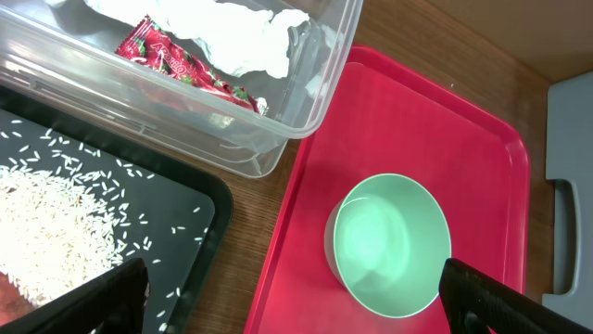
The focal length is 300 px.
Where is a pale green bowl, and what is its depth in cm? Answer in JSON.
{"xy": [387, 237], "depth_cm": 30.5}
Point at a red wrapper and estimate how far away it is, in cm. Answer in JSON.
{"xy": [146, 47], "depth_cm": 24.9}
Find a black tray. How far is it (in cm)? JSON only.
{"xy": [182, 189], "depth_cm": 25.3}
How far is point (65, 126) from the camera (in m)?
0.223
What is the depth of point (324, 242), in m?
0.282
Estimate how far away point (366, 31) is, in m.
0.363
